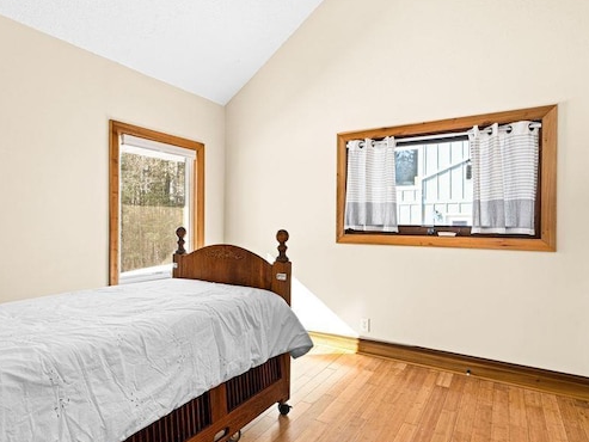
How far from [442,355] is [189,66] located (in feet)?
11.0

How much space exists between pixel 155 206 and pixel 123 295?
1.74 metres

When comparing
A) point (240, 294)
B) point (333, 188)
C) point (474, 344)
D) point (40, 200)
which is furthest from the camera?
point (333, 188)

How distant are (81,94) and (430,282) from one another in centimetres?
312

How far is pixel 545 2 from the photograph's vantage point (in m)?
2.98

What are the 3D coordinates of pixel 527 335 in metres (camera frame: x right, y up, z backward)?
(1.70, -0.84, -3.06)

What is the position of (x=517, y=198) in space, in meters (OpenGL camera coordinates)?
(1.64, 0.16, -3.06)

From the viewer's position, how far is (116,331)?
150 centimetres

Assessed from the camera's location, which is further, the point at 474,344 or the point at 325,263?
the point at 325,263

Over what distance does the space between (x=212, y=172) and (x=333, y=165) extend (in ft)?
4.42

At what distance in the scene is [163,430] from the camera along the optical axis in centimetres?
163

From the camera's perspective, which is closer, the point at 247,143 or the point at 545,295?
the point at 545,295

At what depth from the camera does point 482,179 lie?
3218 mm

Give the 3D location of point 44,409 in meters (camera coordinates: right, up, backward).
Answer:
(-0.75, -0.56, -1.16)

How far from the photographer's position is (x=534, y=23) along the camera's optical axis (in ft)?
9.90

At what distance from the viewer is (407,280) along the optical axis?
11.4ft

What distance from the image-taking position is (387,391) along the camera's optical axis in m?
2.91

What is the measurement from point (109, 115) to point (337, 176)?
205 cm

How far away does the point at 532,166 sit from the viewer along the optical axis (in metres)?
3.03

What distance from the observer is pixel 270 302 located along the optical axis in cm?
228

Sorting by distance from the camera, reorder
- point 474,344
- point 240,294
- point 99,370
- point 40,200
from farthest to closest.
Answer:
point 474,344
point 40,200
point 240,294
point 99,370

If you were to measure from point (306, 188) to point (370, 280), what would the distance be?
1.07 metres
